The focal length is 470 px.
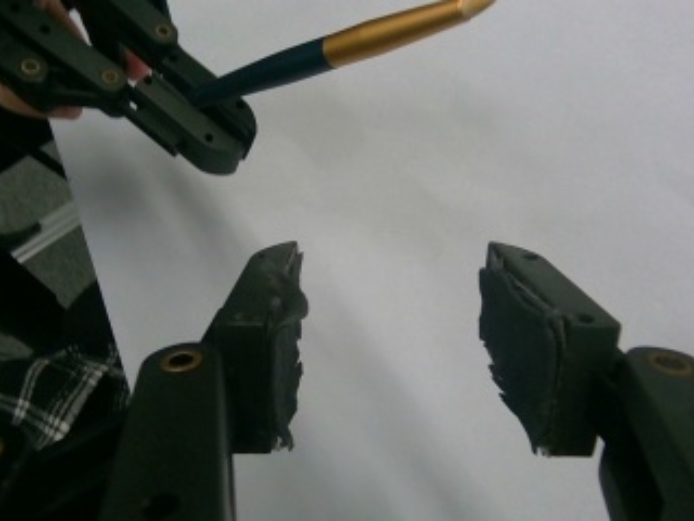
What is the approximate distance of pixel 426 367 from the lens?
8.10 inches

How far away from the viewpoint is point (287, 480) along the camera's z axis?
199 mm

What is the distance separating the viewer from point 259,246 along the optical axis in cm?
25.7

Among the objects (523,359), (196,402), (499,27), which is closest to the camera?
(196,402)

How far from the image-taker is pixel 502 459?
0.183 metres

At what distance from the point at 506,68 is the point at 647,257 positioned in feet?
0.439

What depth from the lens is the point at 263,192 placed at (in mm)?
273

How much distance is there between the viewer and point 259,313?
76 mm

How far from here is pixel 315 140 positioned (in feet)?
0.923

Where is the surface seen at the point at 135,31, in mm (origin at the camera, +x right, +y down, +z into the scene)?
(-75, -81, 166)

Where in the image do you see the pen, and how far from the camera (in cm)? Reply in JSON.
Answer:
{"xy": [367, 35], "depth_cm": 10.1}

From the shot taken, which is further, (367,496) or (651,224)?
(651,224)

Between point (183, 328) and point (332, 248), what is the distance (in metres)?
0.089

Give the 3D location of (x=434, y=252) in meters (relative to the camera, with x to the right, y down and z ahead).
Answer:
(0.043, -0.004, 0.229)

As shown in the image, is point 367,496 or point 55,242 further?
point 55,242

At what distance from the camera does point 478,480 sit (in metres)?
0.181

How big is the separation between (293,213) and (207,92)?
11.4 centimetres

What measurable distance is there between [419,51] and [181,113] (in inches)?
7.34
